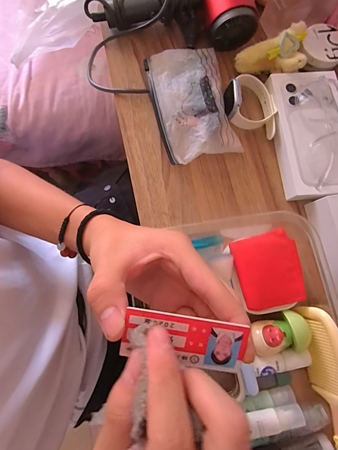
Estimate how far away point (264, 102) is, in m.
0.34
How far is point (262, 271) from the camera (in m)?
0.29
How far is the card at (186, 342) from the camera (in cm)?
15.4
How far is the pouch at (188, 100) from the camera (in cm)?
36.9
